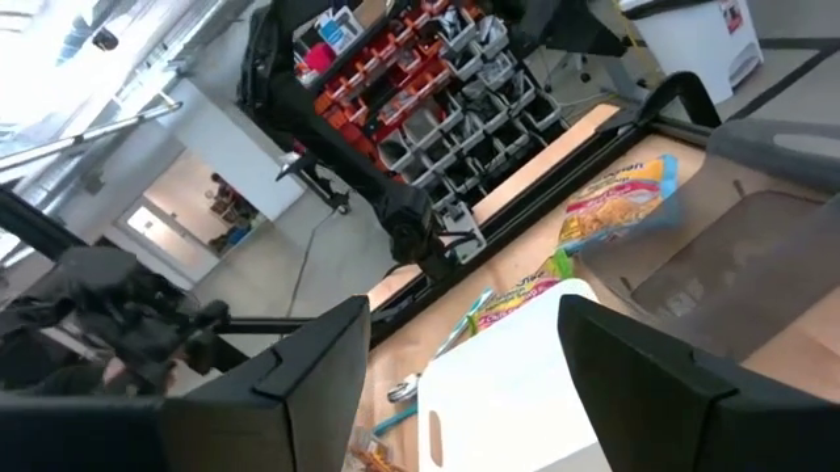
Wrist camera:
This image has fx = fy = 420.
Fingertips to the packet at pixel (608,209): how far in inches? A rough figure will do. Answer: ~16 inches
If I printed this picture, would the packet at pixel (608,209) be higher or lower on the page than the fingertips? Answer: higher
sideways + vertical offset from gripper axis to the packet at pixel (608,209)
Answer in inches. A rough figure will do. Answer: right: 8 inches, down: 3 inches
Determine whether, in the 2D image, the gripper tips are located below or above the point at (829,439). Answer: above
